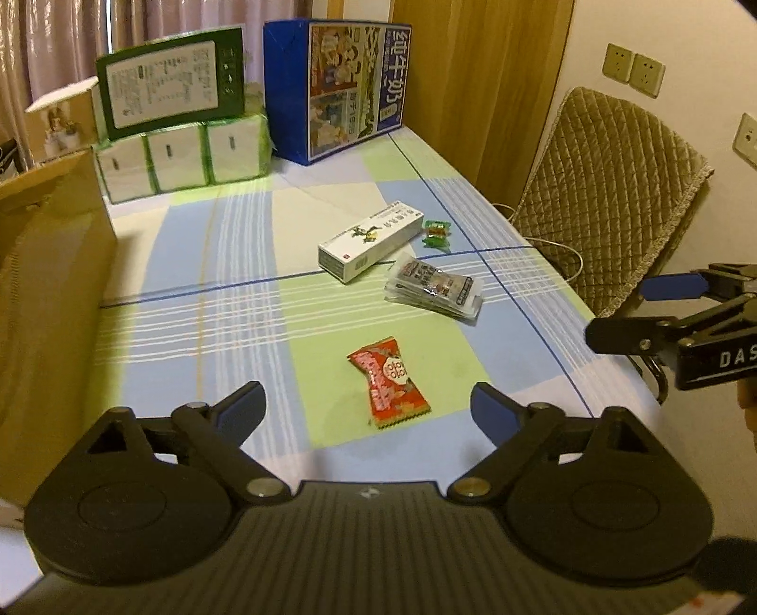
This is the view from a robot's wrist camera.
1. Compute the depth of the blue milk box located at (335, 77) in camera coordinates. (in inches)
17.8 inches.
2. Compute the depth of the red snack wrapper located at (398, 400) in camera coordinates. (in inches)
9.6 inches.
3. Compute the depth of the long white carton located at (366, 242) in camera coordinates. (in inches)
13.5 inches.
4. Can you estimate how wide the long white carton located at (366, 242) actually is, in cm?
4.3 centimetres.
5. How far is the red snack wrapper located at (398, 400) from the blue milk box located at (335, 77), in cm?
45.9 centimetres.
